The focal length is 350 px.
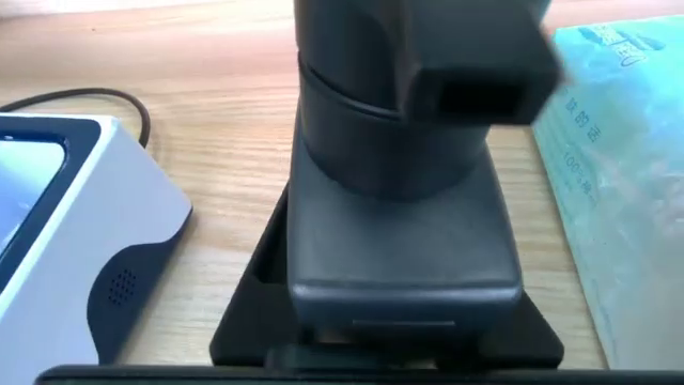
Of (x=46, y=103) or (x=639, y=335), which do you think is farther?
(x=46, y=103)

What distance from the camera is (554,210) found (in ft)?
0.54

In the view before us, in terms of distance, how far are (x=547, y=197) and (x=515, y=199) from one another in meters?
0.01

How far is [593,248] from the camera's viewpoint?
13.5 cm

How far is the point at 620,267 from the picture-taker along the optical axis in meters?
0.12

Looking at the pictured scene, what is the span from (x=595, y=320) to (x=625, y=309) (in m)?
0.01

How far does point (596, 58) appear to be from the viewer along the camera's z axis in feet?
0.47

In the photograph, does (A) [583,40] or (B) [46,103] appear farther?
(B) [46,103]

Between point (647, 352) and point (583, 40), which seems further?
point (583, 40)

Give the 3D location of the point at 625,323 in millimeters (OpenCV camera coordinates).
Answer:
(96, 45, 117)

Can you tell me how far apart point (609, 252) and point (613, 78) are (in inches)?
2.66

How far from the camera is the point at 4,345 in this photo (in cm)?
10.4

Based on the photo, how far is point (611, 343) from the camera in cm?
12.0

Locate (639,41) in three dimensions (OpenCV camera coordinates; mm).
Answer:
(118, -60, 137)

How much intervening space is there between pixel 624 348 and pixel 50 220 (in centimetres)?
19.9

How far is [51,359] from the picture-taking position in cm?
11.6

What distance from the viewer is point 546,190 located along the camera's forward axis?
173 mm
